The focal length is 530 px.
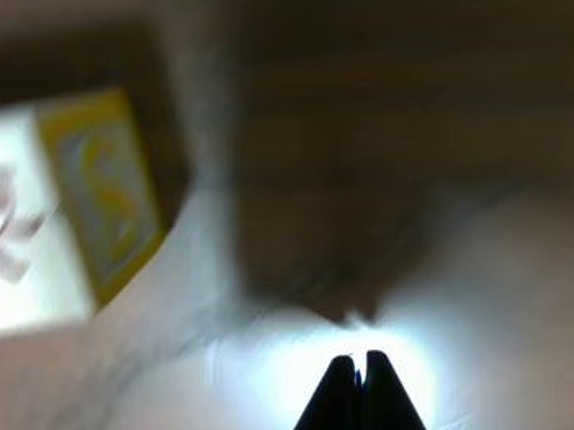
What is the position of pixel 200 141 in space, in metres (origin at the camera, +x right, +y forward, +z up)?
(-0.016, 0.101, 0.014)

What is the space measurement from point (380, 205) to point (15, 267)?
6.0 centimetres

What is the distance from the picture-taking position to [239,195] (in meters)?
0.103

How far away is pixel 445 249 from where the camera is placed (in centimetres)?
10.1

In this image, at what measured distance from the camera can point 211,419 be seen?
0.395ft

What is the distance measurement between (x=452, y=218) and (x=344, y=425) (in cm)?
4.7

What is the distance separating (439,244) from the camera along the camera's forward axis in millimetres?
101

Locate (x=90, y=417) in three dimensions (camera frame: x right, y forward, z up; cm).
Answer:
(-4.3, 12.4, -4.5)

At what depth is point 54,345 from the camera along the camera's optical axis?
119 millimetres

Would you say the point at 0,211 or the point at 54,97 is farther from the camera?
the point at 54,97

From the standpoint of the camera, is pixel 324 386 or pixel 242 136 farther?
pixel 242 136

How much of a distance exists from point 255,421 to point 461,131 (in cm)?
7.6

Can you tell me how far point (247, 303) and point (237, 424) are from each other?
3.0cm

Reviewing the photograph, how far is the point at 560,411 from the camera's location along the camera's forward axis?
10.9 cm

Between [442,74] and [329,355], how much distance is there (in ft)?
0.201

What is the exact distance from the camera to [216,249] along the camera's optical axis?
0.107 metres

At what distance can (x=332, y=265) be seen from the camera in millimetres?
105

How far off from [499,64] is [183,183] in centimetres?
6.2

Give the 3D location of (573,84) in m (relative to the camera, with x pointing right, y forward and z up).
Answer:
(0.051, 0.089, 0.023)

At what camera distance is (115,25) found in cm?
9.6

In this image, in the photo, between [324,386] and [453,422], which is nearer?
[324,386]
